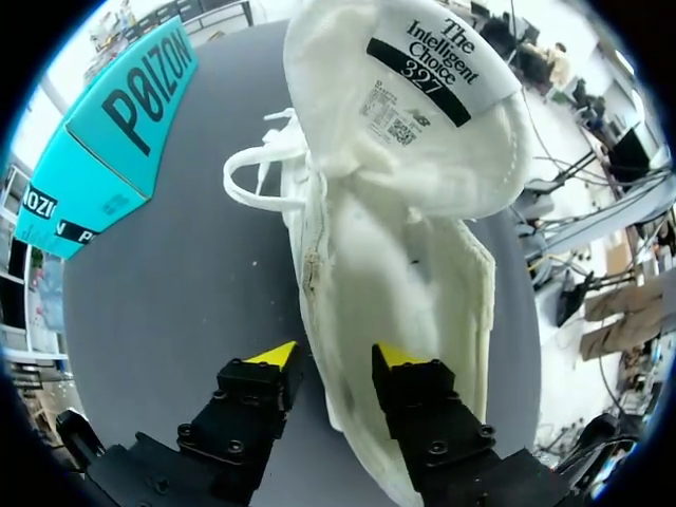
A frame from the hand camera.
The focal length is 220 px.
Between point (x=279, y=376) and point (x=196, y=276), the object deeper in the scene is point (x=196, y=276).
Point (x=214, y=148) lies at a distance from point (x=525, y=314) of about 0.387 m.
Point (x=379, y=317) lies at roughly 0.146 m from the camera.
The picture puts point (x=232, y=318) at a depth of 0.162 m.
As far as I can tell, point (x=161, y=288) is 0.164 m from the camera.
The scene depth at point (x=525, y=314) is 0.170 m.
